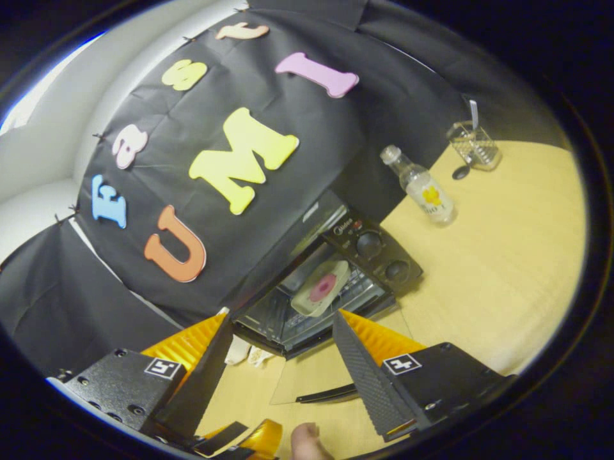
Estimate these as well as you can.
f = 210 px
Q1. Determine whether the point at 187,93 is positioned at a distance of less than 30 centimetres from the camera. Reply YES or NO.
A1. NO.

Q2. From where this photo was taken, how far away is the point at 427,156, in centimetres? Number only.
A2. 58.9

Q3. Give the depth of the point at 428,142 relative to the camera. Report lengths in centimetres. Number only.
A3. 57.2

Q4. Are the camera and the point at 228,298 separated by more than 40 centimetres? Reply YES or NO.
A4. YES.

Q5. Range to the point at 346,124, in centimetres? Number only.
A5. 57.5

